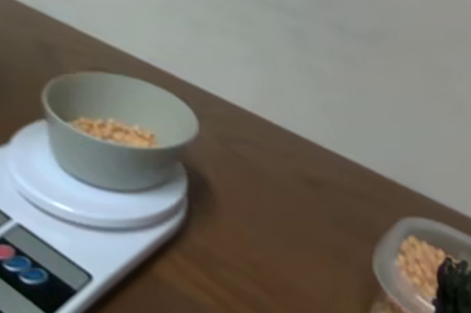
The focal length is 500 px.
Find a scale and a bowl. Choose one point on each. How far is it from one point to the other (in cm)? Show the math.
Scale: pixel (22, 238), depth ≈ 32.8 cm
Bowl: pixel (115, 167), depth ≈ 34.7 cm
Offset in the image plane ≈ 7.5 cm
Depth offset = 34.7 - 32.8 = 1.9 cm
Total distance = sqrt(offset in the image plane^2 + depth offset^2) = sqrt(7.5^2 + 1.9^2) = 7.7 cm
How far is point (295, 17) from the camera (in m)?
0.609
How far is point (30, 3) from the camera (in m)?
0.819
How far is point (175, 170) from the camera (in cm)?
40.8
